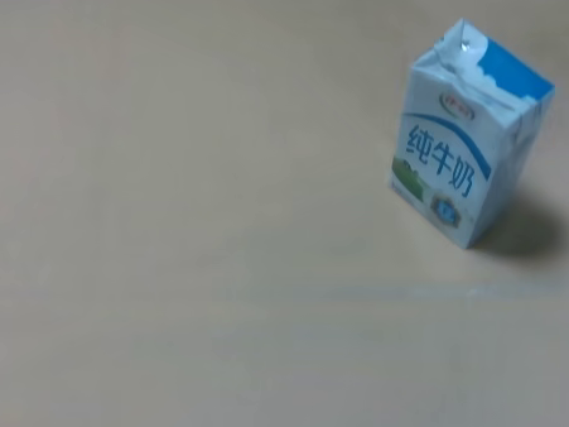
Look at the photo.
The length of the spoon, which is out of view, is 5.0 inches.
The carton at 471,138 — depth? -> The carton at 471,138 appears at a camera distance of 385 millimetres.
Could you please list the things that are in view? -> A blue-and-white milk carton and the plain beige-grey surface it stands on are in view.
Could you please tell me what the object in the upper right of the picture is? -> A milk carton
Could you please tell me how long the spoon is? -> The spoon is 5.0 inches long.
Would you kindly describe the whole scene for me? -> A small blue-and-white milk carton with Chinese writing stands on a plain, beige-grey surface. The rest of the surface is mostly empty, with a faint pale streak across the lower right. The picture is slightly blurry, and the carton casts a soft shadow to its right.
